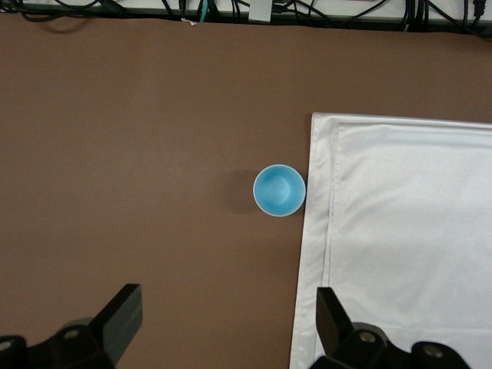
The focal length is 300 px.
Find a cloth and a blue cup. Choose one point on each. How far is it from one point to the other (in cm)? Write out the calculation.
Cloth: pixel (397, 236), depth ≈ 51.6 cm
Blue cup: pixel (279, 187), depth ≈ 50.8 cm
Difference across the image ≈ 22.2 cm
Depth difference = 51.6 - 50.8 = 0.8 cm
Distance = sqrt(difference across the image^2 + depth difference^2) = sqrt(22.2^2 + 0.8^2) = 22.2 cm
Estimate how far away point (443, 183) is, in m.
0.515
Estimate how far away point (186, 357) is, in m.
0.519
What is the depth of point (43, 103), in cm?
52.9
